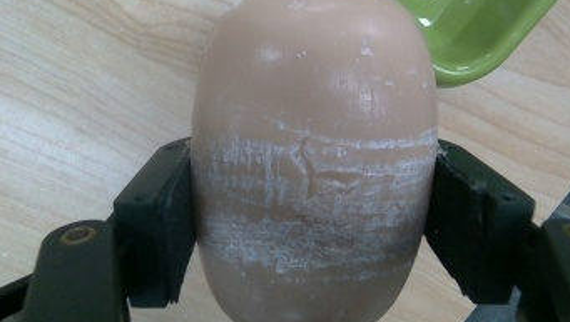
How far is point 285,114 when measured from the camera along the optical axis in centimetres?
6.8

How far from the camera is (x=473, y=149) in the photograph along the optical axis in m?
0.162

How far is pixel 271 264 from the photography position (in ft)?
0.256

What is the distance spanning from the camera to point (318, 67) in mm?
66

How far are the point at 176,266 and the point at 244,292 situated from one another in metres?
0.018

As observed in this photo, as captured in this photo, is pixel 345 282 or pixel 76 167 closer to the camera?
pixel 345 282

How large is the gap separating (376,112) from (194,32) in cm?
9.4

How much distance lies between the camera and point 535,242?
67 mm

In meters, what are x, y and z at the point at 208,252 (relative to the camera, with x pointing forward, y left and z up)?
(0.084, 0.018, -0.021)

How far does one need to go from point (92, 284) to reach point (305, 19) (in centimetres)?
5.7

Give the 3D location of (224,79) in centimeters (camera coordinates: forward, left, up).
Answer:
(7.1, 1.2, 1.6)

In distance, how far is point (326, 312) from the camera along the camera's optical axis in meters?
0.081

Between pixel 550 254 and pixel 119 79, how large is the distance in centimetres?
14.2

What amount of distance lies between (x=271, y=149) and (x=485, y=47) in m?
0.090

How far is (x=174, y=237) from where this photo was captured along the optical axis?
0.234 feet

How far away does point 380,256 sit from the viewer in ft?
0.260

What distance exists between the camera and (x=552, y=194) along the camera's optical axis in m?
0.173

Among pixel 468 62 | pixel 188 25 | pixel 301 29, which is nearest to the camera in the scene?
pixel 301 29

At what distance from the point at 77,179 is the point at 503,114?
0.609 feet

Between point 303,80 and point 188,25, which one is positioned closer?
point 303,80

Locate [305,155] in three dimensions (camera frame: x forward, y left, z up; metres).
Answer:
(0.069, -0.004, 0.001)

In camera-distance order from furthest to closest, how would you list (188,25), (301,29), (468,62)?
(188,25)
(468,62)
(301,29)

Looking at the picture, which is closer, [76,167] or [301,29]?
[301,29]
